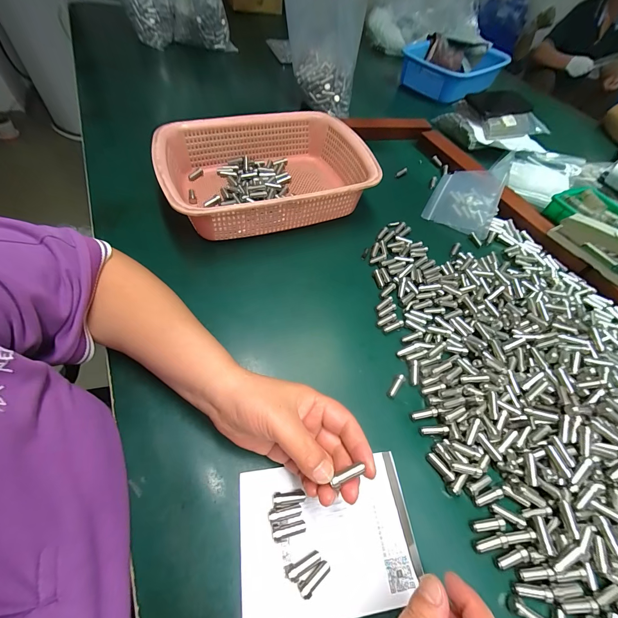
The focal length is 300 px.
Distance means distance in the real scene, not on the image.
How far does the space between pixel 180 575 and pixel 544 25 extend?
3.03m

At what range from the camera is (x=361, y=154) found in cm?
45.5

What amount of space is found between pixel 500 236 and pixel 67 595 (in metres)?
0.61

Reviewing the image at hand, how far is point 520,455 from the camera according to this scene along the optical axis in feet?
0.95

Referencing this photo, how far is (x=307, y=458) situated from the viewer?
0.695 feet

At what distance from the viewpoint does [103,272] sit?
0.942 ft

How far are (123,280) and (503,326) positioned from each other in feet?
1.40

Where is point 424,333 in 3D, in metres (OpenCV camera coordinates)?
(0.140, 0.030, 0.365)

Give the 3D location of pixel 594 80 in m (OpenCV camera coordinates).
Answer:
(1.467, -1.172, 1.547)

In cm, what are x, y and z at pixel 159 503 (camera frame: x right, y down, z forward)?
(-12.3, 16.0, 24.7)

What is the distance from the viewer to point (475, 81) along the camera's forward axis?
2.396 feet

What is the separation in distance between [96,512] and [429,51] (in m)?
1.09

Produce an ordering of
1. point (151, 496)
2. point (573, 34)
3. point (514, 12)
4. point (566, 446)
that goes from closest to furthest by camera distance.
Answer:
point (151, 496) → point (566, 446) → point (573, 34) → point (514, 12)

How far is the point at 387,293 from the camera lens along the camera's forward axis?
0.40 meters

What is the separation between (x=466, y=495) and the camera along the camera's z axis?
0.890 feet

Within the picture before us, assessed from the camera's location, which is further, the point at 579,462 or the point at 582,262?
the point at 582,262

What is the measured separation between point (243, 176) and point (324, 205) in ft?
0.60

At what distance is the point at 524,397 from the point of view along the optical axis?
12.41 inches

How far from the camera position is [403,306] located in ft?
1.28

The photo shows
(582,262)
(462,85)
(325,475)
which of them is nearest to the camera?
(325,475)

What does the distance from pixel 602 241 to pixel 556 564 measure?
0.41 meters

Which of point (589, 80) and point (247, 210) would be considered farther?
point (589, 80)
